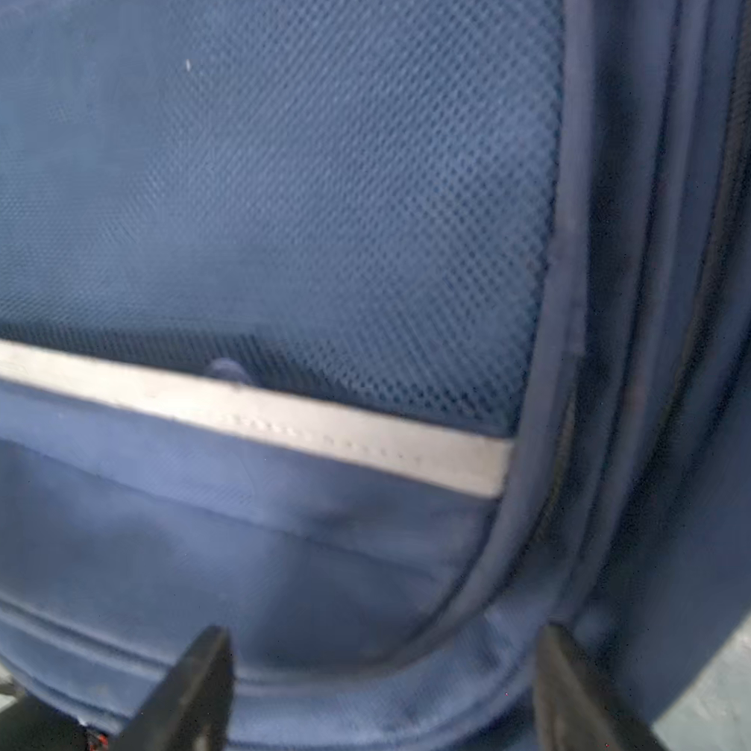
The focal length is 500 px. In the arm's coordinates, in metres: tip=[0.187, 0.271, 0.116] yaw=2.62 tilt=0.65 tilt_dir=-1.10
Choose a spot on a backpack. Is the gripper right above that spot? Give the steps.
Backpack: at (411, 292)
Going straight down, the gripper lands at: (367, 658)
Gap right in the picture ~ 0.006 m
Gap up in the picture ~ 0.066 m
Picture right, in the arm's axes = (cos(yaw), sin(yaw)) = (cos(2.62), sin(2.62)) = (-0.867, 0.498)
Picture up, in the arm's axes = (-sin(yaw), cos(yaw)) = (-0.498, -0.867)
Move = gap right * picture right + gap up * picture up = 0.006 * (-0.867, 0.498) + 0.066 * (-0.498, -0.867) = (-0.038, -0.054) m
New position = tip + move = (0.187, 0.271) + (-0.038, -0.054) = (0.149, 0.217) m
Distance to move = sqrt((-0.038)**2 + (-0.054)**2) = 0.066 m
Lined up (within 0.02 m)? 0.066 >= 0.02, so no
